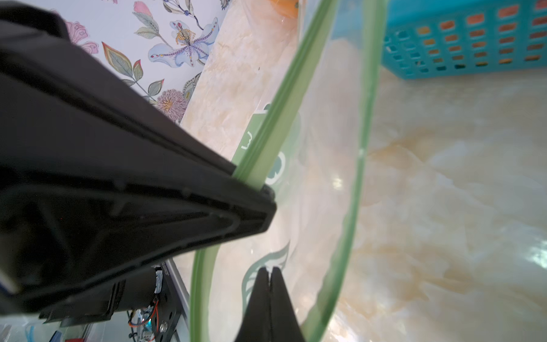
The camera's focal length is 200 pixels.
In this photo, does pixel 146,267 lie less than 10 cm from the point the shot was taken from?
Yes.
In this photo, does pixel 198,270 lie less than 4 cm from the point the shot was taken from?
No.
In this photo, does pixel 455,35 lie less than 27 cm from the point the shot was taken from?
Yes.
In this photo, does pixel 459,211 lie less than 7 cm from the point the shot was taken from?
No.
